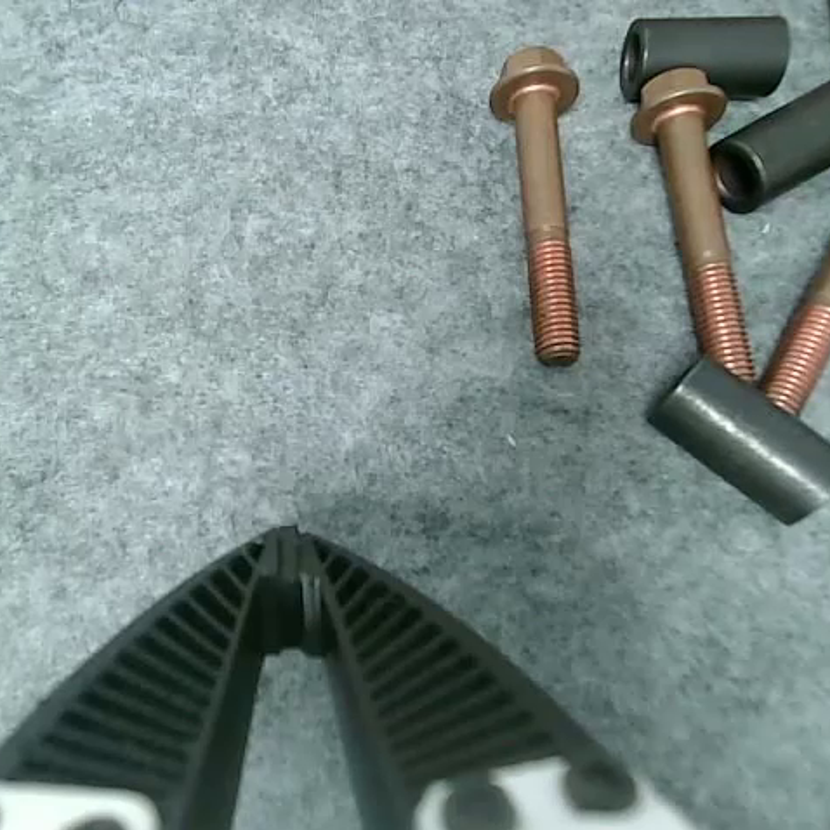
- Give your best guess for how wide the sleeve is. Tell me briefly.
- Around 1.7 centimetres across.
